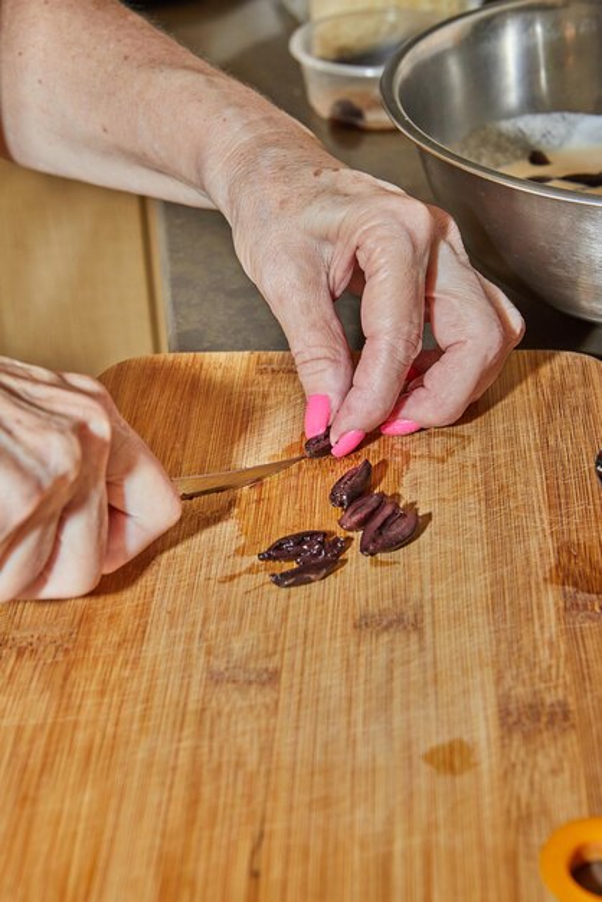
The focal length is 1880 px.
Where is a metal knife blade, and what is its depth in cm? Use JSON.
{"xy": [229, 479], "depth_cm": 63.9}
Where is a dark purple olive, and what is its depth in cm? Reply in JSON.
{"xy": [304, 572], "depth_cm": 58.8}
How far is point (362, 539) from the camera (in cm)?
60.1
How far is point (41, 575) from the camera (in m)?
0.57
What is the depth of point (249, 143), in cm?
68.9
